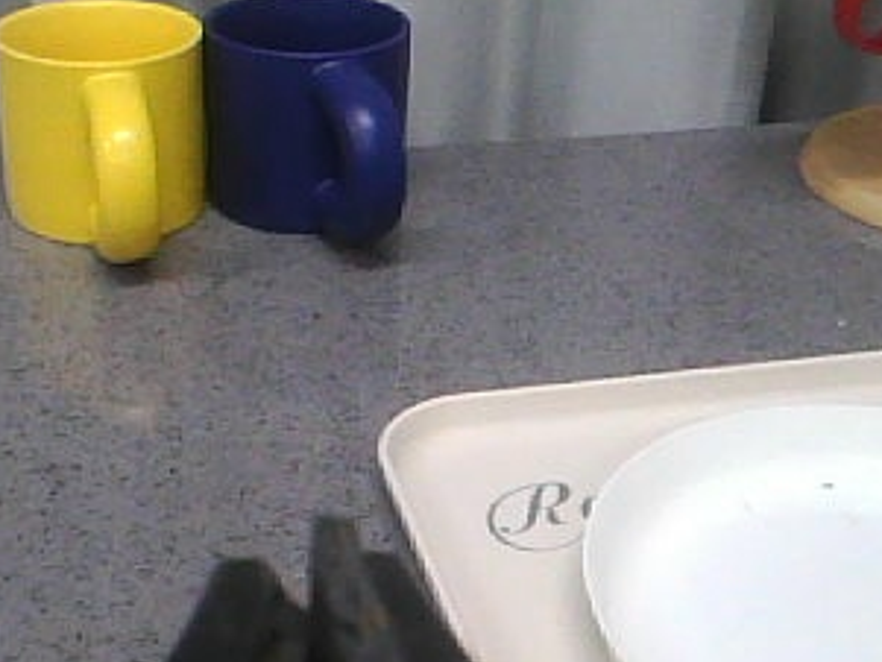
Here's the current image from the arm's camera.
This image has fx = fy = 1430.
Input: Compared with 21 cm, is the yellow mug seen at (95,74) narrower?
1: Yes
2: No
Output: 1
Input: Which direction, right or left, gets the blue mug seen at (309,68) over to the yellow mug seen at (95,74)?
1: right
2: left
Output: 2
